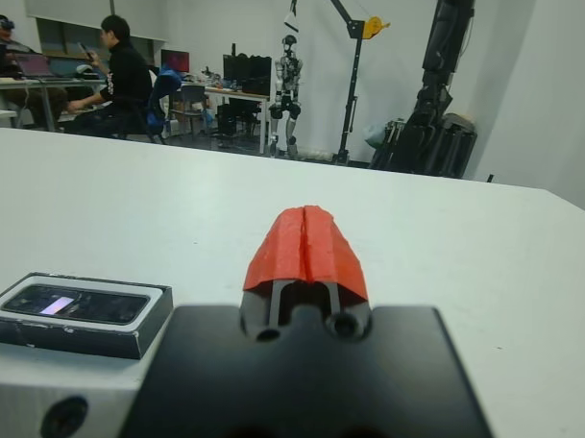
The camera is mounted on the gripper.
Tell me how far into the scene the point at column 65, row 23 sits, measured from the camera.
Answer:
3.089 m
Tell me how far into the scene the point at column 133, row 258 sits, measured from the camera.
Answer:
0.276 m
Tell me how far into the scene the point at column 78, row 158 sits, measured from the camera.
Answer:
0.538 m
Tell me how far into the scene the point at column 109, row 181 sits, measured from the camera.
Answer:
0.456 m
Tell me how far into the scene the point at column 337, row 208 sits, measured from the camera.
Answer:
0.449 m
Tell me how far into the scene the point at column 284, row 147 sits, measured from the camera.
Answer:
3.203 m
